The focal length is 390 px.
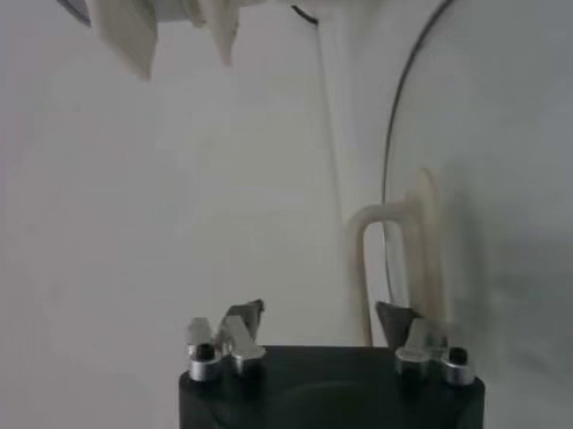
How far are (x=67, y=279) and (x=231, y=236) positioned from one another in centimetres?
24.7

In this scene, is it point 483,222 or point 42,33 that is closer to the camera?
point 483,222

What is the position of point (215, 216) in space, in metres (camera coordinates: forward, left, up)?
(0.587, 0.107, -0.003)

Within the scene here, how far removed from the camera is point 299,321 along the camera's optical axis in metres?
0.575

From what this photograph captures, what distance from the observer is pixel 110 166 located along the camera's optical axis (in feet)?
1.934

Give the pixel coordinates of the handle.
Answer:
[398, 250]

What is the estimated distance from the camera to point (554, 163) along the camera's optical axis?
0.145m

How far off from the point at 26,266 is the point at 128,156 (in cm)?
21.7

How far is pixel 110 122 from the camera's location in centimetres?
59.4

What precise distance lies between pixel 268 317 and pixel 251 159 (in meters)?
0.241

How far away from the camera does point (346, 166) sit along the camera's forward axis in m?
0.515

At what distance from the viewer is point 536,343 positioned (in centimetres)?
16.8

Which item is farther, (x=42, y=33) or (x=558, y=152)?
(x=42, y=33)

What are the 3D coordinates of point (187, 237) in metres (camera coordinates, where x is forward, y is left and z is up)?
(0.583, 0.148, -0.034)

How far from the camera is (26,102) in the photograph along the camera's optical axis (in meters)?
0.589

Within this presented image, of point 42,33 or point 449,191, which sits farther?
point 42,33

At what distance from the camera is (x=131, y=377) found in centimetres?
56.4

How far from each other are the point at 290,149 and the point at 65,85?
351 millimetres
